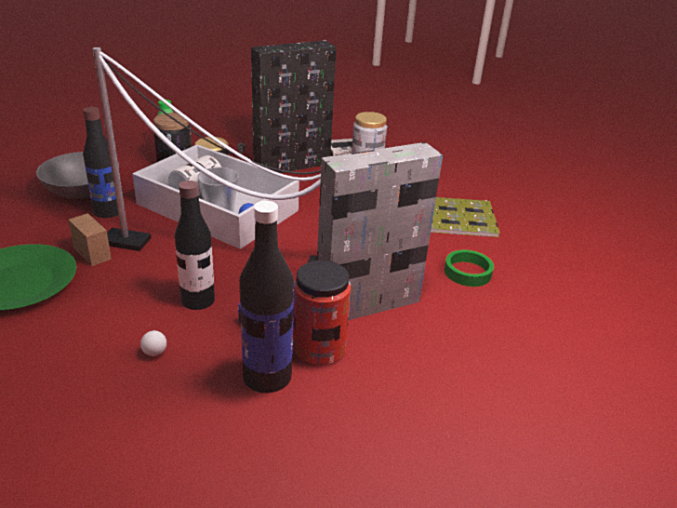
(1) Between point (216, 128) and the cup at (219, 192), which is at greater depth?
Solution: point (216, 128)
(2) I want to know how far the box at (378, 222) is from the camera. Answer in m. Just the number.
Solution: 1.03
(3) How far is the box at (378, 222) away from the ball at (153, 343)? Answer in m. Just the number.
Solution: 0.40
